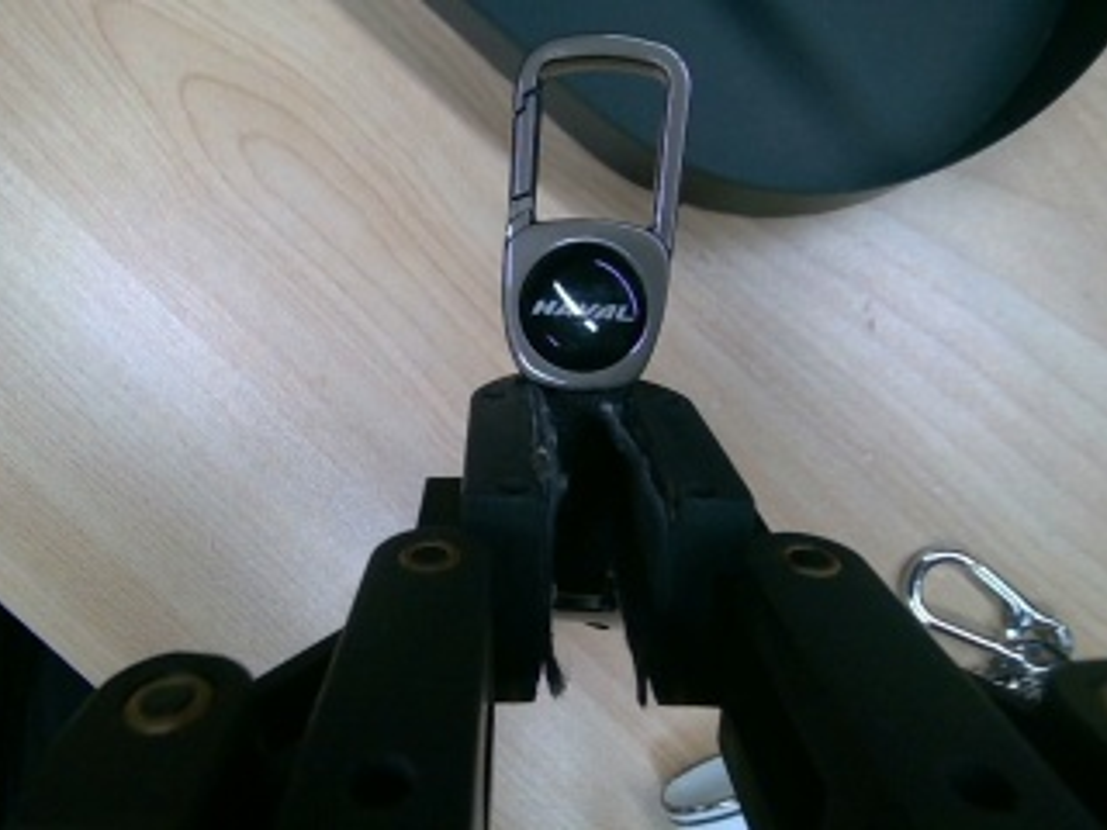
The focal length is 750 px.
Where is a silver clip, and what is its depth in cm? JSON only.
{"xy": [1032, 648], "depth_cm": 19.5}
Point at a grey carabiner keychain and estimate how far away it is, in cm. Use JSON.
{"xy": [582, 285], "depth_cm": 8.2}
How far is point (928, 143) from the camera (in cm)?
18.8
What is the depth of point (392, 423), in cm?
19.8
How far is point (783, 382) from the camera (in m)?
0.196
